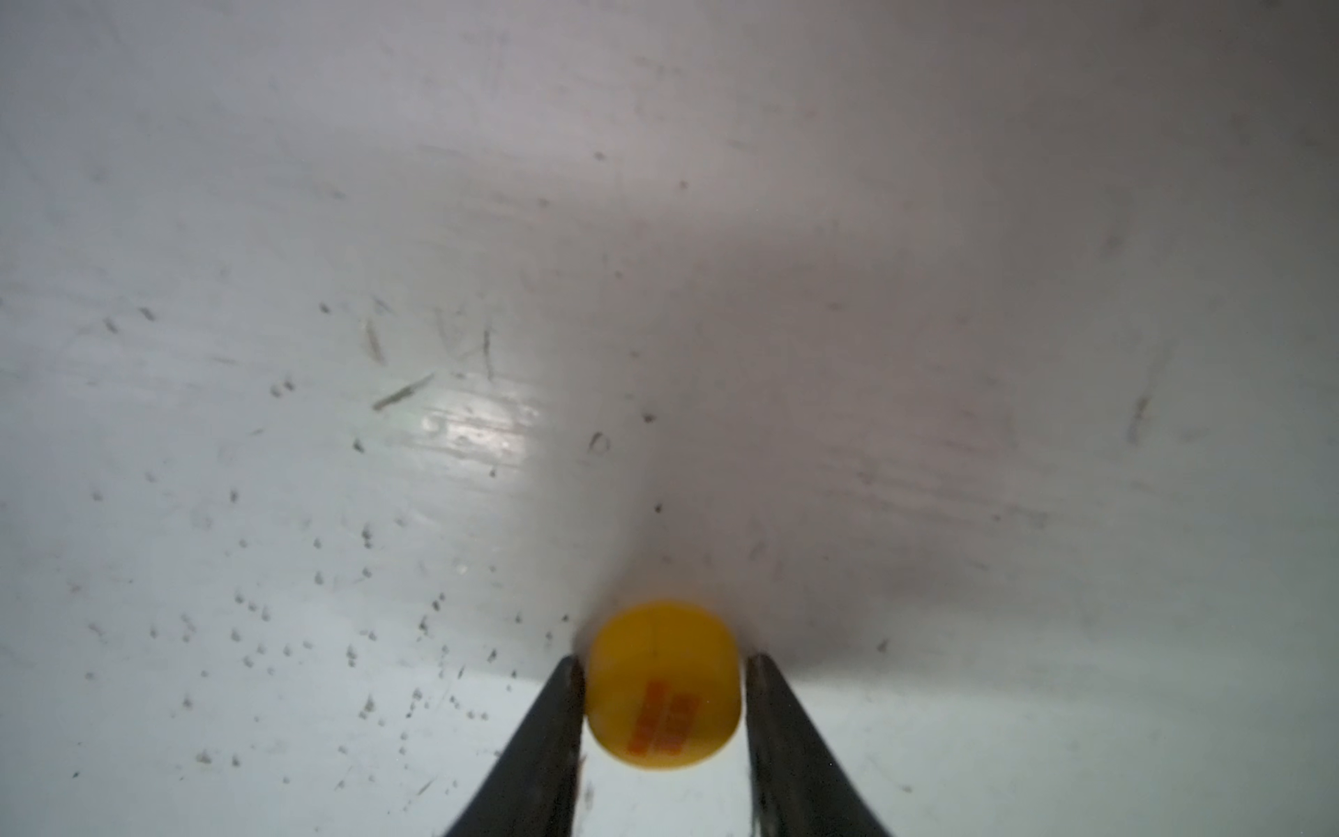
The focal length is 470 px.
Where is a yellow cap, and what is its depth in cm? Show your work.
Pixel: (662, 664)
Edges: (586, 684), (739, 684)
Size in the image = 739 - 586 = 153 px
Actual size ≈ 2.7 cm
Depth = focal length × actual size / size in the image = 470 × 2.7 / 153 = 8.3 cm
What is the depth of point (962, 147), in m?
0.06
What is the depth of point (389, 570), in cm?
8.6
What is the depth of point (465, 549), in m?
0.09
